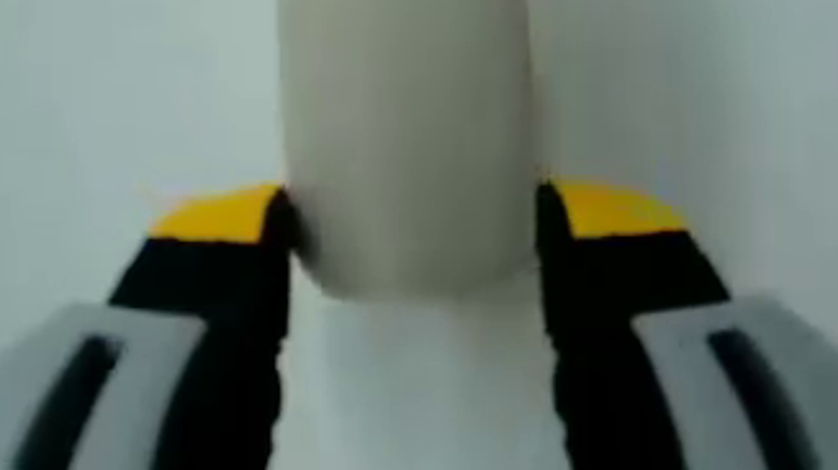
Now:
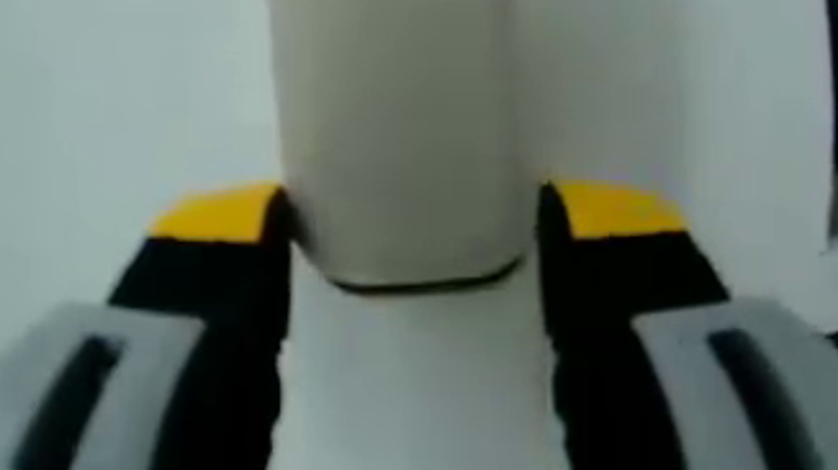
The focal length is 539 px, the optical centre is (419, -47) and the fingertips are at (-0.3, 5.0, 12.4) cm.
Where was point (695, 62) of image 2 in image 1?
[718, 59]
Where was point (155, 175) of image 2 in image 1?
[166, 187]
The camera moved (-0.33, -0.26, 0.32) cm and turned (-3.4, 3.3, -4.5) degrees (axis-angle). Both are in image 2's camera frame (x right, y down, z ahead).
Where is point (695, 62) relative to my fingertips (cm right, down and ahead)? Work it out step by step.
Match in image 1: (718, 59)
Lens distortion: too large to triangulate
Depth by eye ≈ 13.9 cm
Right of the camera ≈ 8.0 cm
Down from the camera ≈ 3.2 cm
From the fingertips = (right, down, depth) - fingertips = (8.0, 3.2, 13.9) - (-0.3, 5.0, 12.4) = (8.3, -1.8, 1.5) cm
Would closing now pinch that exact spot? no
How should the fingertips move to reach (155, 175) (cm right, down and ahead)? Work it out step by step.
Match in image 1: (166, 187)
Lens distortion: too large to triangulate
Depth by eye ≈ 13.8 cm
Right of the camera ≈ -8.0 cm
Down from the camera ≈ 6.7 cm
From the fingertips = (right, down, depth) - fingertips = (-8.0, 6.7, 13.8) - (-0.3, 5.0, 12.4) = (-7.7, 1.7, 1.4) cm
Would closing now pinch that exact spot? no
